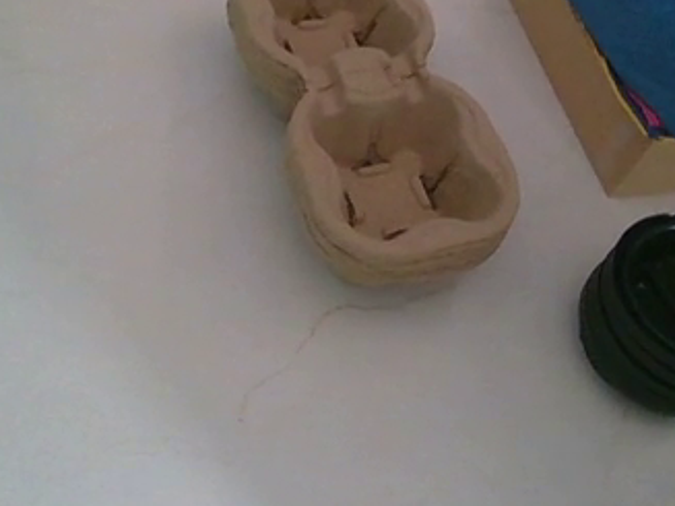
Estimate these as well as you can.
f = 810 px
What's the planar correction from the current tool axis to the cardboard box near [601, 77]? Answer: In the gripper's frame, pointing the fingers straight at the cardboard box near [601, 77] calls for a shift of 0.142 m right and 0.103 m down.
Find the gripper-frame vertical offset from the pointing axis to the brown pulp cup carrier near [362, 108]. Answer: The TCP, moving up or down in the tool frame to center on the brown pulp cup carrier near [362, 108], needs to go 0.093 m down.
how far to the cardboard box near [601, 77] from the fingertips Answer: The cardboard box near [601, 77] is located 0.417 m from the end effector's fingertips.
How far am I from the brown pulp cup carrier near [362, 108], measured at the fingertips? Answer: Measured from the fingertips, the brown pulp cup carrier near [362, 108] is 0.321 m away.
